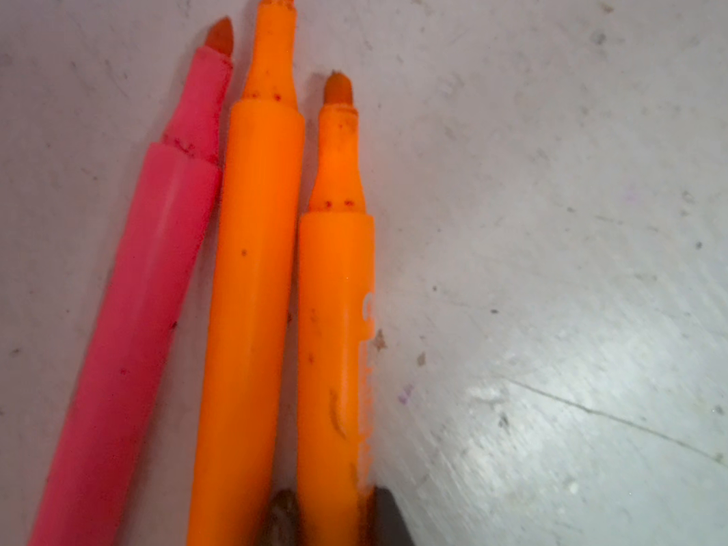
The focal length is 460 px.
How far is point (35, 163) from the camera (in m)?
0.099
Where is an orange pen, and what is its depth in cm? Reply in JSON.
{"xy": [265, 139], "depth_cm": 8.6}
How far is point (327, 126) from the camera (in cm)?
9.0
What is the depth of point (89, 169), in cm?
9.9
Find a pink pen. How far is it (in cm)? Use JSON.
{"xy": [83, 503], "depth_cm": 8.8}
